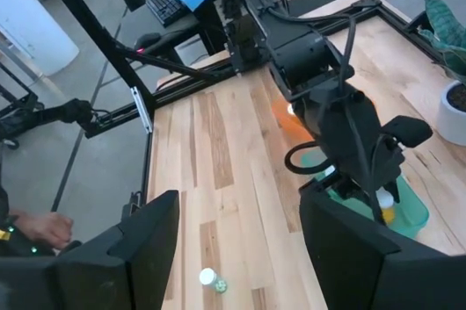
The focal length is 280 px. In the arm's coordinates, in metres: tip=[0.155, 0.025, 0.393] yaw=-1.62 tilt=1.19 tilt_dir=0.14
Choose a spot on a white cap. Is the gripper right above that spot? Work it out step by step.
White cap: pixel (207, 277)
Going straight down, the gripper lands: below the picture
Gap right in the picture ≈ -0.175 m
Gap up in the picture ≈ 0.118 m
Picture right, in the arm's axes = (cos(yaw), sin(yaw)) = (cos(-1.62), sin(-1.62)) = (-0.049, -0.999)
Picture up, in the arm's axes = (-sin(yaw), cos(yaw)) = (0.999, -0.049)
Move = gap right × picture right + gap up × picture up = -0.175 × (-0.049, -0.999) + 0.118 × (0.999, -0.049) = (0.126, 0.169) m
New position = tip + move = (0.155, 0.025) + (0.126, 0.169) = (0.281, 0.194) m
Distance to move = √(0.126² + 0.169²) = 0.211 m
Lined up (within 0.02 m)? 0.211 ≥ 0.02, so no
